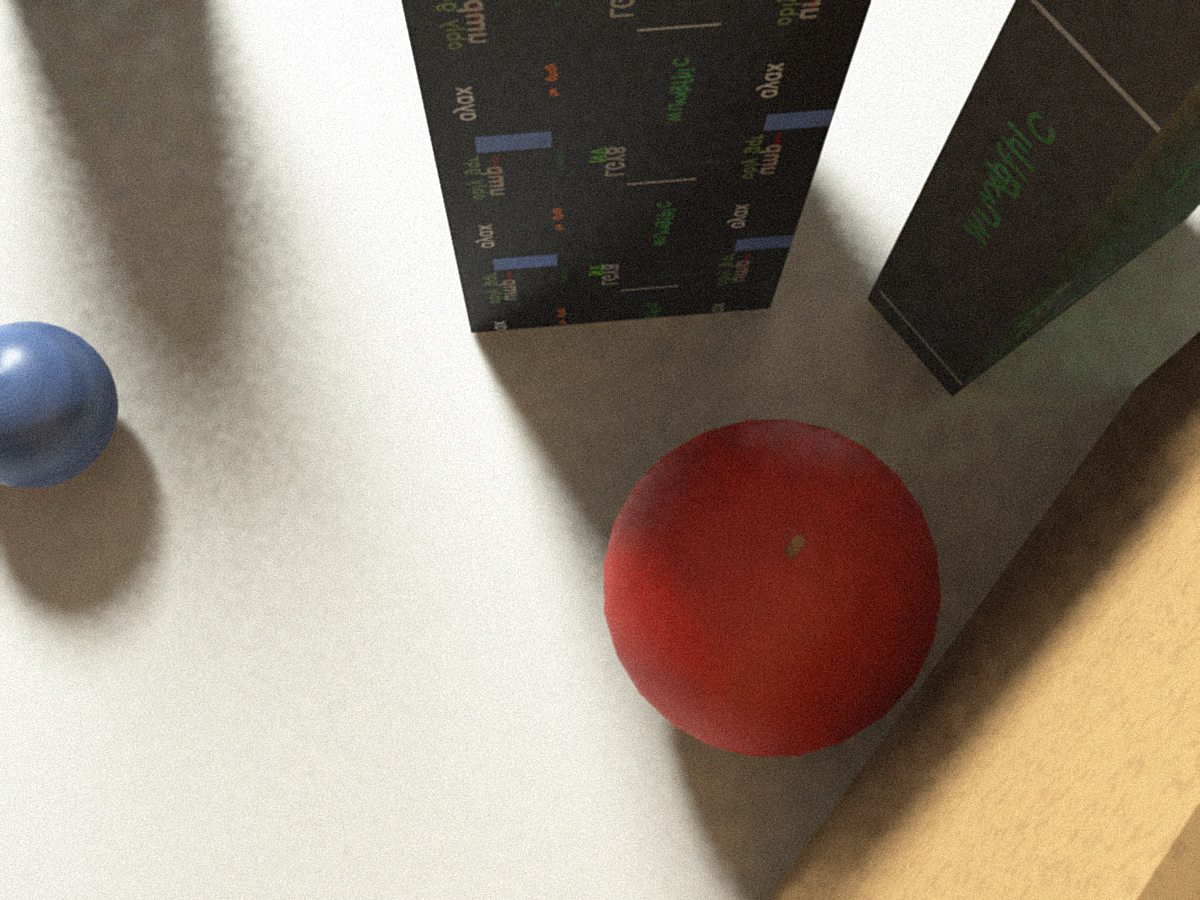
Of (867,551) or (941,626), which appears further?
(941,626)

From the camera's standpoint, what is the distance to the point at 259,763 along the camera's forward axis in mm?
334

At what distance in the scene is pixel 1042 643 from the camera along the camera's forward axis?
0.769ft

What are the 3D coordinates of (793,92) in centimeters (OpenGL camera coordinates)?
(3.6, 6.7, -26.4)

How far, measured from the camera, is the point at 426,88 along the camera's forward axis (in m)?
0.251

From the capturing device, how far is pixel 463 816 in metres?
0.331

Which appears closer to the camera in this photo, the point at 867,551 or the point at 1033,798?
the point at 1033,798

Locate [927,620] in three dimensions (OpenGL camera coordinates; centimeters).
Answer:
(6.8, -3.5, -29.3)

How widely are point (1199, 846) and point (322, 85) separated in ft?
1.062

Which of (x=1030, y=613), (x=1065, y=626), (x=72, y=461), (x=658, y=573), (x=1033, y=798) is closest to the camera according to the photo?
(x=1033, y=798)

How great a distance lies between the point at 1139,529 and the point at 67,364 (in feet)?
0.766

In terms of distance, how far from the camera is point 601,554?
349 mm

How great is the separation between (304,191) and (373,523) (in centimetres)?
9.3

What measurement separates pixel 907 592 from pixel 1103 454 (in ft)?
0.247

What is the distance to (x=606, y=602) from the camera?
0.305 meters

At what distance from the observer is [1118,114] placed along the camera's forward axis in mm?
237

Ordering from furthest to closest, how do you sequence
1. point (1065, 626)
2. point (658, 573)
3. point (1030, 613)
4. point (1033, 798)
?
point (658, 573) → point (1030, 613) → point (1065, 626) → point (1033, 798)

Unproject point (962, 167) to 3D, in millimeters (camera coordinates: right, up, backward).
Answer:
(74, 58, -289)

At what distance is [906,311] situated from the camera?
35.3 centimetres

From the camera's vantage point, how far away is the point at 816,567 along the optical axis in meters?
0.280

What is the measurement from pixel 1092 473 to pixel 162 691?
0.224m

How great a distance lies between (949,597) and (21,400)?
223mm

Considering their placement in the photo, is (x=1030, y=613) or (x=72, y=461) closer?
(x=1030, y=613)
